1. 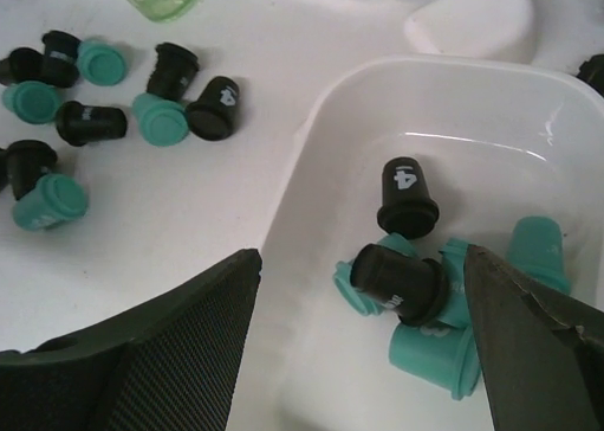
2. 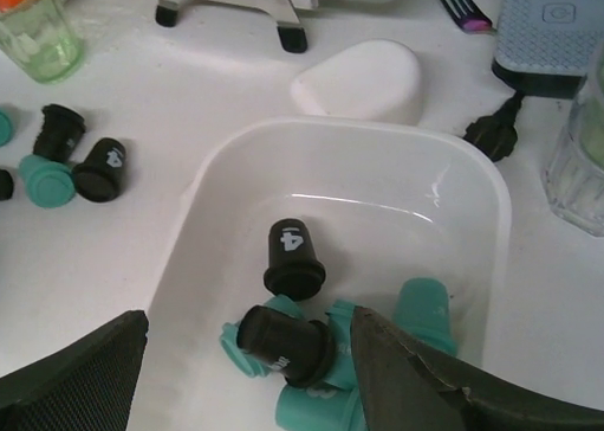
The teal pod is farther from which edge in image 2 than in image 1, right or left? Right
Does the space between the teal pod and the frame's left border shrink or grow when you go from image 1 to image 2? Shrink
